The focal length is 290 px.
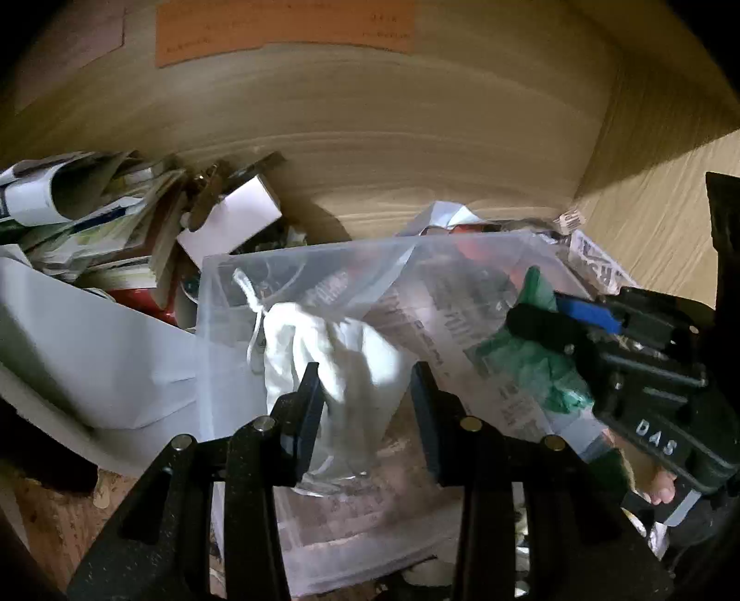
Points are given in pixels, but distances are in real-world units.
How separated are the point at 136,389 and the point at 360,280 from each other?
192 millimetres

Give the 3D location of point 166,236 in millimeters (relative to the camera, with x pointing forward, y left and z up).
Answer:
(148, 133, 41)

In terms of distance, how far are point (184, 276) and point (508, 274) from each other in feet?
0.93

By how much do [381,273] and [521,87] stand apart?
244 millimetres

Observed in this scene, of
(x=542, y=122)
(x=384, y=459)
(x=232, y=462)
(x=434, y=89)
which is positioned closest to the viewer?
(x=232, y=462)

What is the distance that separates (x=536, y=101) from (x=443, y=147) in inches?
5.07

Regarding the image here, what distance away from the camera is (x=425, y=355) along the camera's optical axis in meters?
0.21

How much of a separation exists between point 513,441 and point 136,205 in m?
0.21

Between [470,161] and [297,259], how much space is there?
0.714 feet

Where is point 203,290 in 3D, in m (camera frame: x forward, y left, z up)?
(0.130, 0.086, 0.004)

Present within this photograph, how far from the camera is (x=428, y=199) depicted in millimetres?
293

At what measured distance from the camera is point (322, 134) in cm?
20.7

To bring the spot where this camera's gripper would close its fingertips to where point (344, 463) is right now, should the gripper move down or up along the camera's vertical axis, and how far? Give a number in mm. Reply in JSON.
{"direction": "down", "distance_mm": 45}

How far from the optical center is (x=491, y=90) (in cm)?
19.8

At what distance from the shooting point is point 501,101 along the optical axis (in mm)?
208

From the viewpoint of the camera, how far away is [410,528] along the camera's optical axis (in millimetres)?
133

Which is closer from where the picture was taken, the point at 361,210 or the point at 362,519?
the point at 362,519

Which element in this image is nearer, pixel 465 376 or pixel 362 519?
pixel 362 519

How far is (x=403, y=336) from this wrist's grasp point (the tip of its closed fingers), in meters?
0.10

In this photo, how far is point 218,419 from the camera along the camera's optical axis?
0.327 ft

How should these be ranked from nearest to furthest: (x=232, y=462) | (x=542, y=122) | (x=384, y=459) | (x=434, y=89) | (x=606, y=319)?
(x=232, y=462), (x=606, y=319), (x=384, y=459), (x=434, y=89), (x=542, y=122)

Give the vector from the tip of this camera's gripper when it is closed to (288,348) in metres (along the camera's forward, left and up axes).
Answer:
(0.002, 0.039, 0.010)

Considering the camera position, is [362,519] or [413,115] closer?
[362,519]

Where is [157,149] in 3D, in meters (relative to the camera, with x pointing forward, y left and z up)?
(0.161, 0.176, 0.123)

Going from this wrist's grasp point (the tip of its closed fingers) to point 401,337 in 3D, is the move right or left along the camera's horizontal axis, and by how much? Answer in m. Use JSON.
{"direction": "right", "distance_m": 0.026}

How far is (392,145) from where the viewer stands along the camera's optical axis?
0.23 metres

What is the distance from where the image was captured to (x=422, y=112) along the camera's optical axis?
210mm
